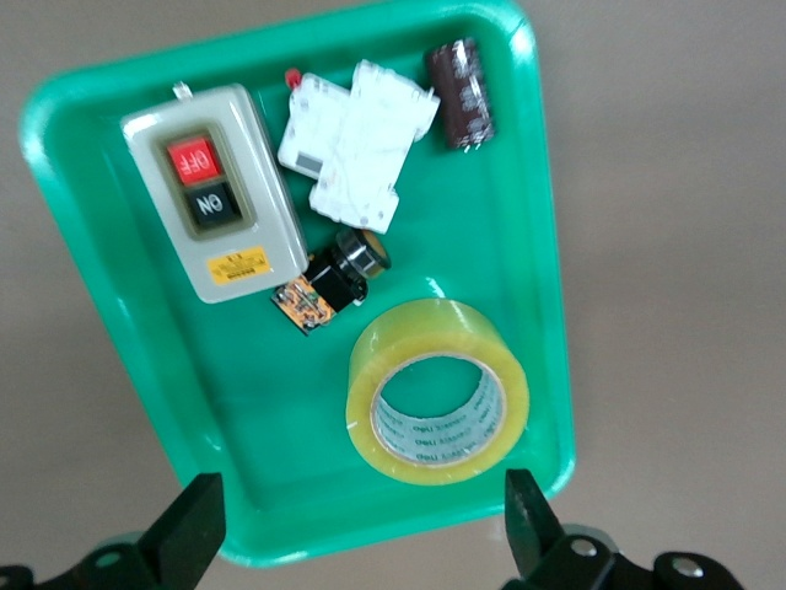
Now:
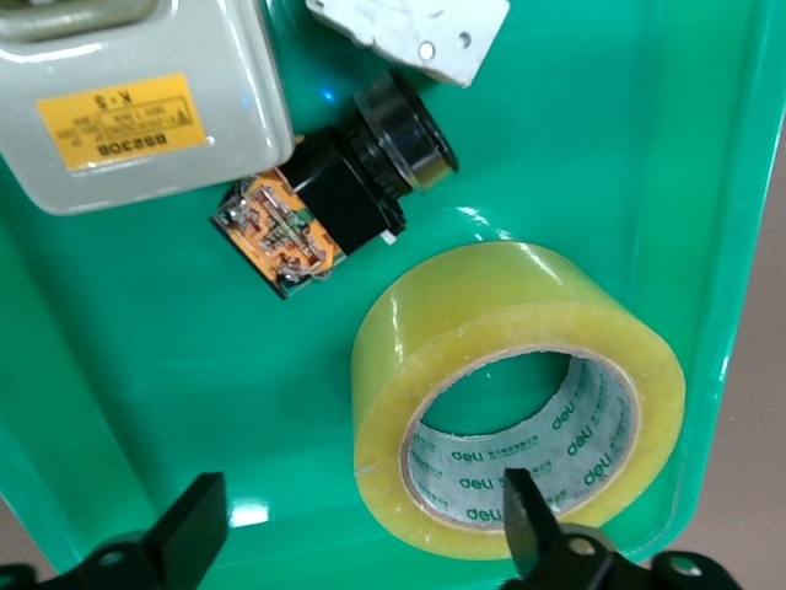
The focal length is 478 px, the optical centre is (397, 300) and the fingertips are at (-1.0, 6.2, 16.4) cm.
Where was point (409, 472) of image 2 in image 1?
[378, 428]
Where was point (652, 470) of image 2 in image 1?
[519, 424]
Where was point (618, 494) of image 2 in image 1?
[503, 441]
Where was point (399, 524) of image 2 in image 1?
[375, 459]
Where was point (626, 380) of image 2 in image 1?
[489, 370]
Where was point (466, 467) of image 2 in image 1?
[420, 434]
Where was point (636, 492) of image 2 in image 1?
[514, 439]
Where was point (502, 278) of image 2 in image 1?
[419, 319]
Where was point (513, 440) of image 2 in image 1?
[452, 419]
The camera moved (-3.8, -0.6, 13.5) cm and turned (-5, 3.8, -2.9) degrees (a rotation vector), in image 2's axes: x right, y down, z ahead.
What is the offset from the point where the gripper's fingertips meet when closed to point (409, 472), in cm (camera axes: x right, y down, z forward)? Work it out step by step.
In image 1: (378, 428)
Lens distortion: small
Without the rotation = (378, 428) rotated by (5, -3.8, 2.9) degrees = (341, 383)
Shift in y = 383 − 472 = -89 px
Pixels from centre = 383 − 300 = 83 px
Depth = (focal length × move down − pixels from centre × move ahead) / shift = (478 × (-0.6) − 83 × 13.5) / (-89) = (-286.8 − 1120.5) / (-89) = -1407.3 / (-89) = 15.8 cm
Right of the camera = (x − centre x) × depth / focal length = (409 − 397) × 15.8 / 478 = 0.4 cm
Down from the camera = (y − centre y) × depth / focal length = (472 − 300) × 15.8 / 478 = 5.7 cm
Offset = (right, down, depth) − fingertips = (0.4, 5.7, 15.8) − (-1.0, 6.2, 16.4) = (1.4, -0.5, -0.6) cm
Is that point where the fingertips would close? yes
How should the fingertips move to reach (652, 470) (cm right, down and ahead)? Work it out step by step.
In image 1: (519, 424)
Lens distortion: small
Without the rotation = (519, 424) rotated by (5, -3.8, 2.9) degrees = (479, 384)
Shift in x = 479 − 652 = -173 px
Pixels from centre = 479 − 397 = 82 px
Depth = (focal length × move right − pixels from centre × move ahead) / shift = (478 × (-3.8) − 82 × 13.5) / (-173) = (-1816.4 − 1107) / (-173) = -2923.4 / (-173) = 16.9 cm
Right of the camera ≈ 9.2 cm
Down from the camera ≈ 6.1 cm
Offset = (right, down, depth) − fingertips = (9.2, 6.1, 16.9) − (-1.0, 6.2, 16.4) = (10.2, -0.1, 0.5) cm
Is that point where the fingertips would close? no
